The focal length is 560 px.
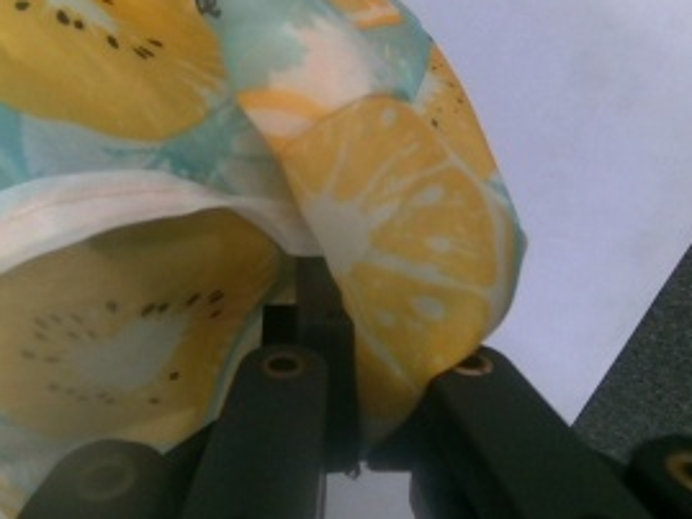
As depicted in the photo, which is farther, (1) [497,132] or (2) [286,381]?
(1) [497,132]

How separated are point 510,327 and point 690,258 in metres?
0.89

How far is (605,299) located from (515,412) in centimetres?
27.7

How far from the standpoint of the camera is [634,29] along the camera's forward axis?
1.077 ft

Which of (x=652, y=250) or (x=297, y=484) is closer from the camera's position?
(x=297, y=484)

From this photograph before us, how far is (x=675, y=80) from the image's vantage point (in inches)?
12.91

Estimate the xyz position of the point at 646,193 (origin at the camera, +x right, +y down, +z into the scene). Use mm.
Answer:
(165, -36, 322)

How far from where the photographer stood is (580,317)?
1.031 ft

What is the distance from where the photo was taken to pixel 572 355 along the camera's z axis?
0.31 meters

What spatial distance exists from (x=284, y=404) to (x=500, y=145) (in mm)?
280

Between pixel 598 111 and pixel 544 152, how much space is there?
0.129 ft

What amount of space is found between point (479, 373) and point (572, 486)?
21 millimetres

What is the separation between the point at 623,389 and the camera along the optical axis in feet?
3.36

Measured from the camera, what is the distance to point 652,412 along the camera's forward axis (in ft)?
3.37

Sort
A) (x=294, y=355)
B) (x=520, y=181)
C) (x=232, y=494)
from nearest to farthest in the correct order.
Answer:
(x=232, y=494) → (x=294, y=355) → (x=520, y=181)

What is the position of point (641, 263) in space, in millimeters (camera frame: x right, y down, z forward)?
(160, 2, 319)

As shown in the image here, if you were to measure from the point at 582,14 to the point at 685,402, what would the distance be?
0.92 meters

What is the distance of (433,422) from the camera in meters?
0.07

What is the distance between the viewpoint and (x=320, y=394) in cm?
6.8

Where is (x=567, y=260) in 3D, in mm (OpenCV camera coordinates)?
(119, 0, 316)

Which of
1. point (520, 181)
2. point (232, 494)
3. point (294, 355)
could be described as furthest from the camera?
point (520, 181)

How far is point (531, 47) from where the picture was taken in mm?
323

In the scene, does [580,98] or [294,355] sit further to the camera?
[580,98]
